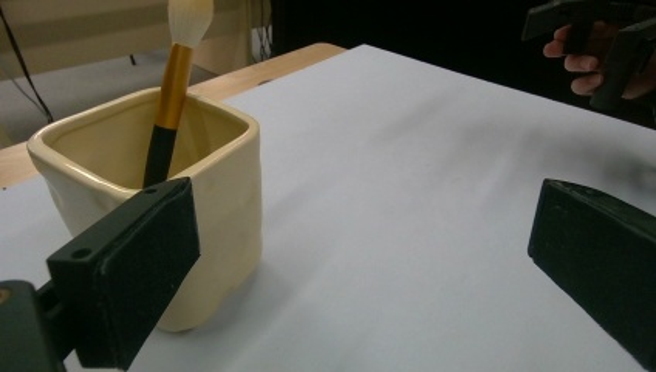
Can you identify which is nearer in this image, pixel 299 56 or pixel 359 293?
pixel 359 293

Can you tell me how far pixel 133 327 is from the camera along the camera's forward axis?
64 millimetres

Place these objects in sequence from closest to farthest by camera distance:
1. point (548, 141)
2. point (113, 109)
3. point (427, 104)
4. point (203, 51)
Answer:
point (113, 109) → point (548, 141) → point (427, 104) → point (203, 51)

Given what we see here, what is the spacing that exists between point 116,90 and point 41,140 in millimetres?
2075

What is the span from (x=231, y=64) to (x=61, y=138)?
2.047 meters

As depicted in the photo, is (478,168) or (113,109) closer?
(113,109)

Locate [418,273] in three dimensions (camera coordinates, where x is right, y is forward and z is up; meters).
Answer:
(0.068, 0.251, -0.065)

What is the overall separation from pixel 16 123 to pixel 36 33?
62.1 centimetres

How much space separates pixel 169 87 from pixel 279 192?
0.141 meters

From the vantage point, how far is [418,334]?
0.703ft

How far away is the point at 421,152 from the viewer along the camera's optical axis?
38.1 cm

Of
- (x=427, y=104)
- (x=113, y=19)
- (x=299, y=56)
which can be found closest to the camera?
(x=427, y=104)

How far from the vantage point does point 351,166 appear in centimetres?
34.9

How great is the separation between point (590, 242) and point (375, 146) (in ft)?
1.026

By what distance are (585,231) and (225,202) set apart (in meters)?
0.143

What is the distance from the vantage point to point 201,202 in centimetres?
15.1

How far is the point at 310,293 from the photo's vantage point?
229 mm

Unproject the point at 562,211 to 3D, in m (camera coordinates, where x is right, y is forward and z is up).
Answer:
(0.057, 0.081, -0.006)

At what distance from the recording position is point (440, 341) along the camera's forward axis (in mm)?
212

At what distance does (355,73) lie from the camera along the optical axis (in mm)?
541

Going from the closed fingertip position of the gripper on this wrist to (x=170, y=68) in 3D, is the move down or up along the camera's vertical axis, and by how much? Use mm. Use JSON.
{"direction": "up", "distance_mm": 67}

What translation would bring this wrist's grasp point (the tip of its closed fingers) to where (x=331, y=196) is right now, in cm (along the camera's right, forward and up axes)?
(-0.6, 19.8, -0.7)

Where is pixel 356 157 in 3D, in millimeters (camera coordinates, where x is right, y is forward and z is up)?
(31, 363, 31)

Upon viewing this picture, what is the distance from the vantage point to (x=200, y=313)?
19.3cm

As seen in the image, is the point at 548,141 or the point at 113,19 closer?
the point at 548,141

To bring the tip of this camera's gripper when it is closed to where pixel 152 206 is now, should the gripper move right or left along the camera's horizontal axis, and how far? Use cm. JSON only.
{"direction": "left", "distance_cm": 4.9}

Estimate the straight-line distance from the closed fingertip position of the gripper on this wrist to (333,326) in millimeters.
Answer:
134
